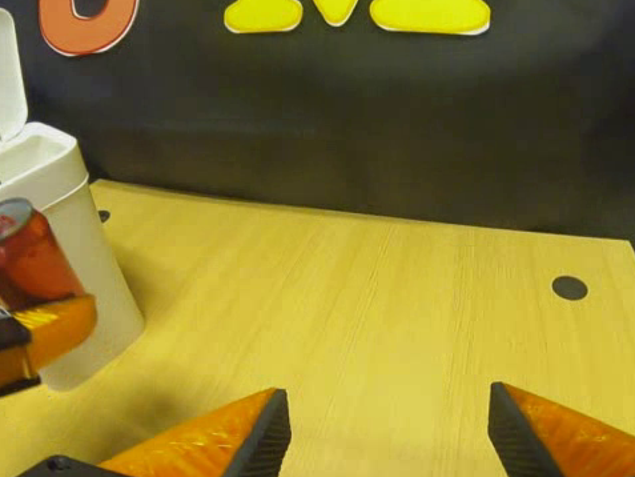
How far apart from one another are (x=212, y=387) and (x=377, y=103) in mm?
461

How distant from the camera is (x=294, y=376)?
464 millimetres

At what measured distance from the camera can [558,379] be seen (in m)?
0.41

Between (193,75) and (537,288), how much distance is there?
2.056 feet

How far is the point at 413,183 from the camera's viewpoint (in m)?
0.63

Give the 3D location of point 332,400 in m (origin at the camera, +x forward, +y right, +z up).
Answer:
(0.433, 0.010, -0.199)

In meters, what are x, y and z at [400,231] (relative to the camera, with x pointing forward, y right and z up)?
(0.681, 0.133, 0.013)

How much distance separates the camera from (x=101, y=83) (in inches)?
25.71

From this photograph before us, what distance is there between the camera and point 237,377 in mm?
466

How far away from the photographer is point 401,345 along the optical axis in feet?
1.60

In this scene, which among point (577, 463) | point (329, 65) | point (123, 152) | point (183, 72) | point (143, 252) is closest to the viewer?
point (577, 463)

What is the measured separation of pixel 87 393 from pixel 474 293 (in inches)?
20.99

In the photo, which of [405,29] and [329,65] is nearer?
[405,29]

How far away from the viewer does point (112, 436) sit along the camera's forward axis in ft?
1.29

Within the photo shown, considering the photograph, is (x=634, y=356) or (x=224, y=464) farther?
(x=634, y=356)

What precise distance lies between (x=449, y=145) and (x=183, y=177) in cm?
47.8

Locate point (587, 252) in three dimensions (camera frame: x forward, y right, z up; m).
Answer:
(0.587, 0.431, -0.034)

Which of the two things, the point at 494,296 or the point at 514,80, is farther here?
the point at 494,296

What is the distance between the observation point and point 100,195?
2.808 ft

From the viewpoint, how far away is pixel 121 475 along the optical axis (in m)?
0.08

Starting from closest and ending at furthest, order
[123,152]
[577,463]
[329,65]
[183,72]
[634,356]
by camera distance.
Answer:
[577,463] < [634,356] < [329,65] < [183,72] < [123,152]

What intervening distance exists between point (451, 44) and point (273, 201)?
16.76 inches

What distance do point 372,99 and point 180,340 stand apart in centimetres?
44.3
